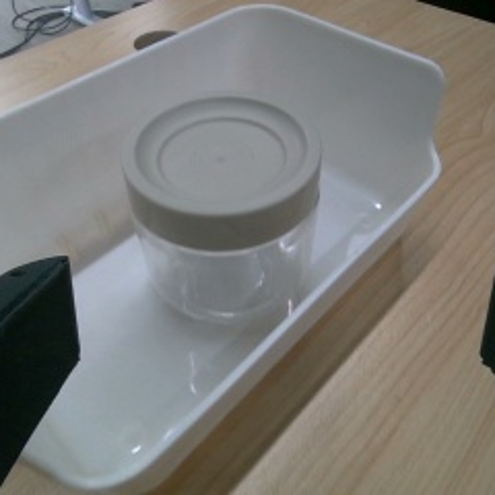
farther of the round white lid @ 221,159 and the tray @ 5,196: The tray.
the round white lid @ 221,159 width: 7.2 centimetres.
